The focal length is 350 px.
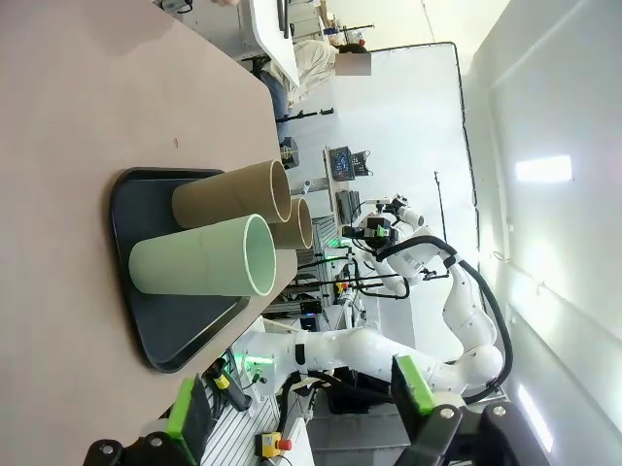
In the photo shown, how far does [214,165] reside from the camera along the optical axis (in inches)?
24.55

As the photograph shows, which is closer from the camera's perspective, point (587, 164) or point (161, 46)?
point (161, 46)

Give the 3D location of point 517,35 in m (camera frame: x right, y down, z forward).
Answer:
(2.006, -1.925, 2.509)

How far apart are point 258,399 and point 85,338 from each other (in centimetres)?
78.6

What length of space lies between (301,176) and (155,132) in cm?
310.5

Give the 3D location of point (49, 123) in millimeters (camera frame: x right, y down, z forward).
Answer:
(-250, -112, 266)

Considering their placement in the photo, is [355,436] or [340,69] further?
[355,436]

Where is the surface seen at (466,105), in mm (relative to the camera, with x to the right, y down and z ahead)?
(1818, -1512, 3520)

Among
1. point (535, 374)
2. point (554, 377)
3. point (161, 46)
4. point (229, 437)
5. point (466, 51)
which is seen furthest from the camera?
point (466, 51)

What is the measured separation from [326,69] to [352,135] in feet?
3.10

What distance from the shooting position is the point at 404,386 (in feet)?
0.38

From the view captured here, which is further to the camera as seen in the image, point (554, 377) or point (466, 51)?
point (466, 51)

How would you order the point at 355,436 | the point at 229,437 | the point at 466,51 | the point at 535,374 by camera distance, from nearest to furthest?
the point at 229,437
the point at 535,374
the point at 355,436
the point at 466,51

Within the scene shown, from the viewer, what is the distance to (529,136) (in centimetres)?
274.0

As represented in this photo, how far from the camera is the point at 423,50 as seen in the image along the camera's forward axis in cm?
325.7

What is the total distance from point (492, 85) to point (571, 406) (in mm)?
3362

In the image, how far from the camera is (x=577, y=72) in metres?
1.77

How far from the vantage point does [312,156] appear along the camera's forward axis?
348.7 centimetres

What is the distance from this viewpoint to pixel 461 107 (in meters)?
3.28

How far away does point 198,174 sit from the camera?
54.7 cm

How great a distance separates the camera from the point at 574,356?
6.785 feet

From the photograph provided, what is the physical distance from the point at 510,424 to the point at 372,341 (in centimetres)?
80.9

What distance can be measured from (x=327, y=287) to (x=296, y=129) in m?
1.78
